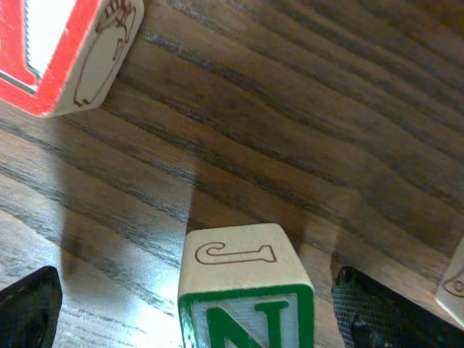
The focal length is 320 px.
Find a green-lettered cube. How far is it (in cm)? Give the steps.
Pixel: (246, 291)
Opposite edges: (179, 286), (311, 286)
Apparent span = 311 − 179 = 132 px
Physical span ≈ 2.8 cm
Distance = focal length × physical span / apparent span = 320 × 2.8 / 132 = 6.8 cm
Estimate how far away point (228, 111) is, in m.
0.086
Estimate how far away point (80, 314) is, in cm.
10.6
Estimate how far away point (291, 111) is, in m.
0.085
